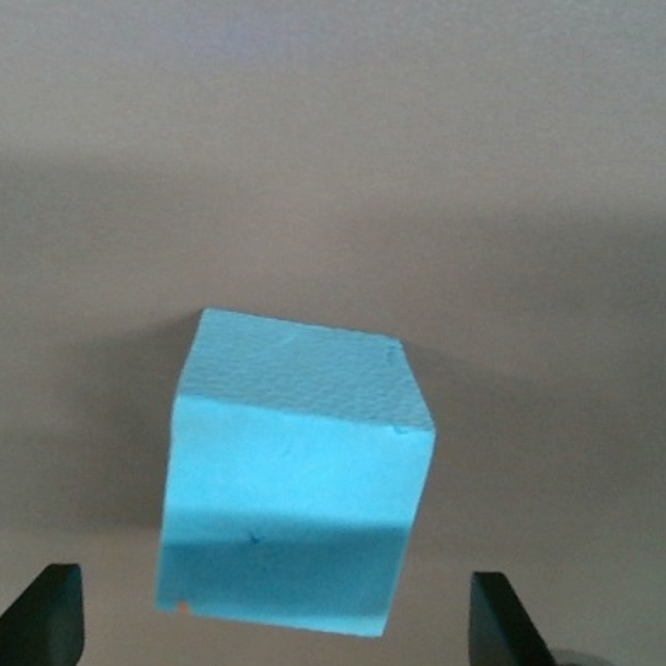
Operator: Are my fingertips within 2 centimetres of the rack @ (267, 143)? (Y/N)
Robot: I can't spot any rack.
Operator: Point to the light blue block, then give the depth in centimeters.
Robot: (295, 476), 14.3 centimetres
